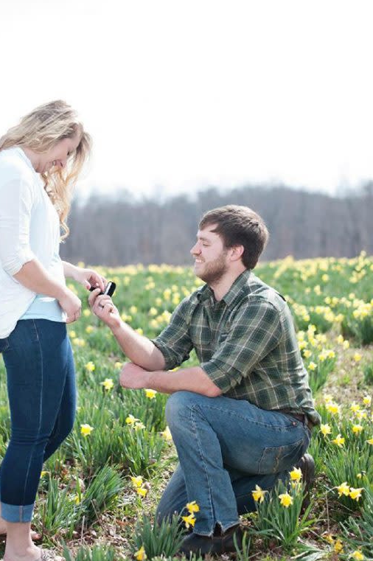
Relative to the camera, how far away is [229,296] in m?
3.27

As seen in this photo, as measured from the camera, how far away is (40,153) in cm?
287

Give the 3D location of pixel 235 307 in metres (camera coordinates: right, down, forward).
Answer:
(0.24, 0.13, 3.24)

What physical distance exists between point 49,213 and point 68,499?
4.83 feet

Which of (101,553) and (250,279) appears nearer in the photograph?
(101,553)

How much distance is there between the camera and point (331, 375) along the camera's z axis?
217 inches

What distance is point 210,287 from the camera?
3393 mm

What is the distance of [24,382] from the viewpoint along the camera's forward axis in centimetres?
276

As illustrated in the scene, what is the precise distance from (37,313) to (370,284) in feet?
21.1

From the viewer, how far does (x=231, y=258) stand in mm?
3268

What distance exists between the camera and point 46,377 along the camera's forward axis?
278cm

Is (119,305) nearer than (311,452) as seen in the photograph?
No

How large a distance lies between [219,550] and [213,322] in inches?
41.0

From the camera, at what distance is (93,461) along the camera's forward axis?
12.2ft

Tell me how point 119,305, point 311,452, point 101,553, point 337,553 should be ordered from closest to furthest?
1. point 101,553
2. point 337,553
3. point 311,452
4. point 119,305

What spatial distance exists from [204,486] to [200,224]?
1211 mm

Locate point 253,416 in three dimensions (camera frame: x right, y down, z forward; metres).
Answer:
(0.30, 0.62, 3.12)

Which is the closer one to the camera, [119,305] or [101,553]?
[101,553]

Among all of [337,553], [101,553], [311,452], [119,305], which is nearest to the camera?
[101,553]

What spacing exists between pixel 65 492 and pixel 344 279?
6.73 meters

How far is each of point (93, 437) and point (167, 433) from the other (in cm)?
47

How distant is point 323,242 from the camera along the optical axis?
191 ft

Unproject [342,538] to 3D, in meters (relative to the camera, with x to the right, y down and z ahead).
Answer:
(0.67, 1.12, 3.02)
